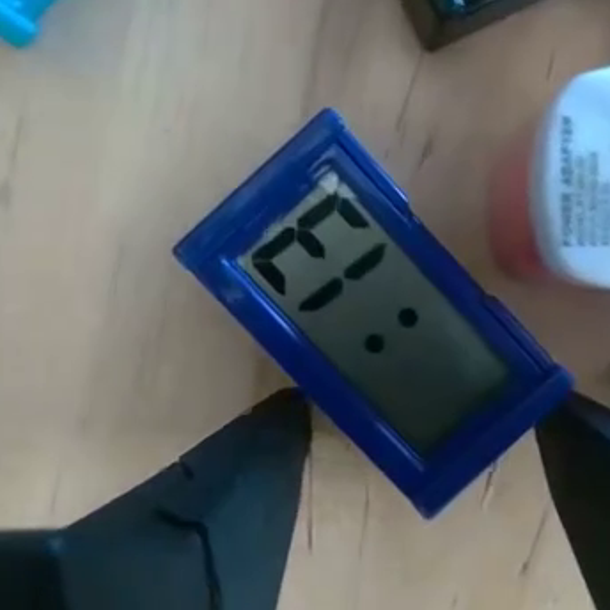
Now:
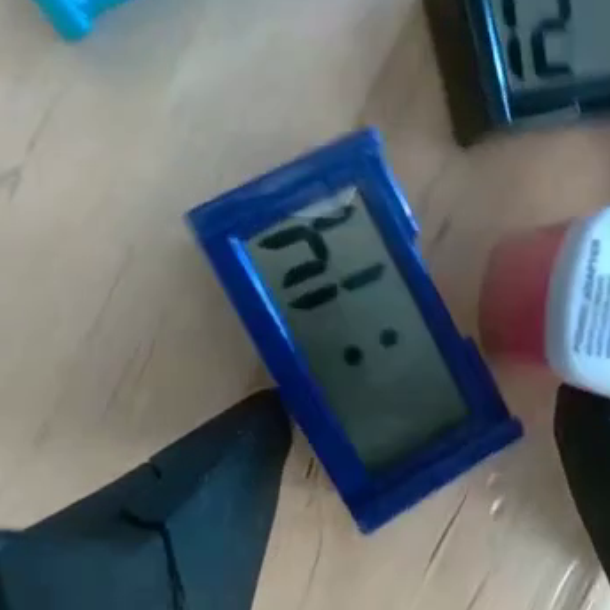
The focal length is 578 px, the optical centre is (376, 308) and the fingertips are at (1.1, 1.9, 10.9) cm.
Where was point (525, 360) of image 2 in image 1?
[536, 278]
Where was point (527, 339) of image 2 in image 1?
[527, 250]
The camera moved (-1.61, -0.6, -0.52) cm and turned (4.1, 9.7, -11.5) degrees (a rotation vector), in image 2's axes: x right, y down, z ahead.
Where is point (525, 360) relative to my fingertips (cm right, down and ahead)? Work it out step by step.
In image 1: (536, 278)
Lens distortion: small
With the camera's turn undone = (536, 278) rotated by (-4.1, -9.7, 11.5) degrees = (434, 341)
Disparity in x = 434 - 525 = -91 px
Pixels from centre = 434 - 376 = 58 px
Depth = (focal length · move right - pixels from centre · move ahead) / disparity = (578 · (-1.61) - 58 · (-0.52)) / (-91) = (-930.58 - (-30.16)) / (-91) = -900.42 / (-91) = 9.9 cm
Right of the camera = (x - centre x) · depth / focal length = (525 - 376) · 9.9 / 578 = 2.6 cm
Down from the camera = (y - centre y) · depth / focal length = (360 - 308) · 9.9 / 578 = 0.9 cm
From the fingertips = (right, down, depth) - fingertips = (2.6, 0.9, 9.9) - (1.1, 1.9, 10.9) = (1.5, -1.0, -1.0) cm
Is that point where the fingertips would close? maybe
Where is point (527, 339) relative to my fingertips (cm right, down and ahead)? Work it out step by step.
In image 1: (527, 250)
Lens distortion: small
With the camera's turn undone = (527, 250) rotated by (-4.1, -9.7, 11.5) degrees = (430, 313)
Disparity in x = 430 - 527 = -97 px
Pixels from centre = 430 - 376 = 54 px
Depth = (focal length · move right - pixels from centre · move ahead) / disparity = (578 · (-1.61) - 54 · (-0.52)) / (-97) = (-930.58 - (-28.08)) / (-97) = -902.5 / (-97) = 9.3 cm
Right of the camera = (x - centre x) · depth / focal length = (527 - 376) · 9.3 / 578 = 2.4 cm
Down from the camera = (y - centre y) · depth / focal length = (339 - 308) · 9.3 / 578 = 0.5 cm
From the fingertips = (right, down, depth) - fingertips = (2.4, 0.5, 9.3) - (1.1, 1.9, 10.9) = (1.3, -1.4, -1.6) cm
Is that point where the fingertips would close? no
